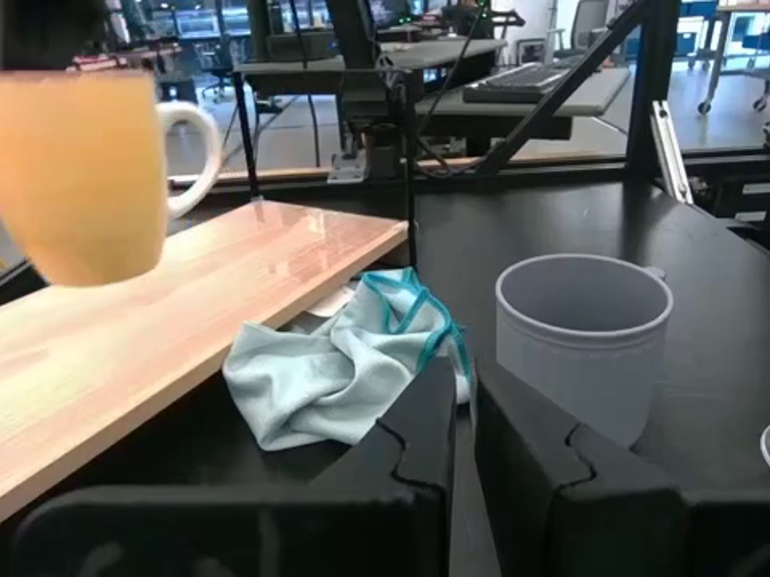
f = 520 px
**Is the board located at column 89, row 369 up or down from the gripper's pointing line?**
Down.

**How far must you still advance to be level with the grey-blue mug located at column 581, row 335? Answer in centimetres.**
11.3 centimetres.

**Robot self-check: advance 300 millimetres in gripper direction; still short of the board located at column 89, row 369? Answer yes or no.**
No.

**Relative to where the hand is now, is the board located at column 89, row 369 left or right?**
Left.

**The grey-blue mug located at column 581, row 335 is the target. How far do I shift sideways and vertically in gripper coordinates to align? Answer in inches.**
2.5 inches to the right / 1.6 inches down.

